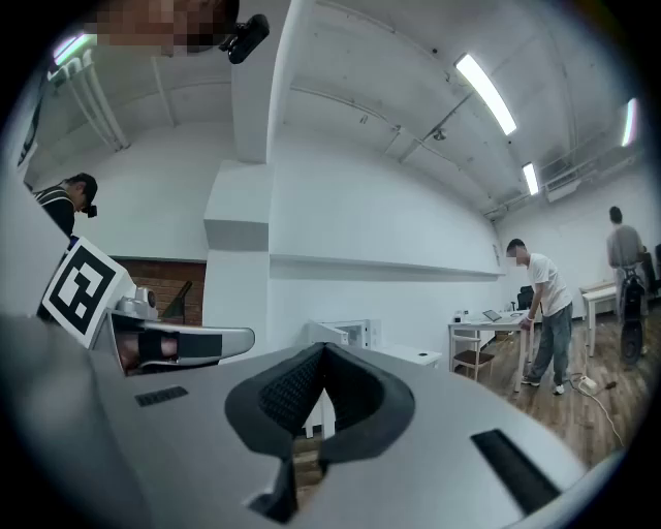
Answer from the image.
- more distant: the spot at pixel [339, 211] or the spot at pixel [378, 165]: The spot at pixel [378, 165].
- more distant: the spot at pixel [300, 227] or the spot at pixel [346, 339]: The spot at pixel [300, 227].
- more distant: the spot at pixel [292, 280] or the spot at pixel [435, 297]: The spot at pixel [435, 297].
